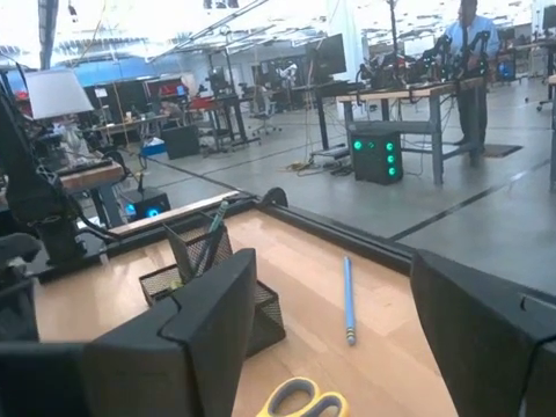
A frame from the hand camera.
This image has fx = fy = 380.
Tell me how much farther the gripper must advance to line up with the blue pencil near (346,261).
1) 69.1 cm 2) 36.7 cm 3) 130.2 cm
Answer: 2
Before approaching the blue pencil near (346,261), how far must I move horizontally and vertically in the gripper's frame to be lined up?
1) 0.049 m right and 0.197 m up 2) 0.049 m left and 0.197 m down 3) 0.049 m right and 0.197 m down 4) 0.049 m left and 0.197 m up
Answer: 3
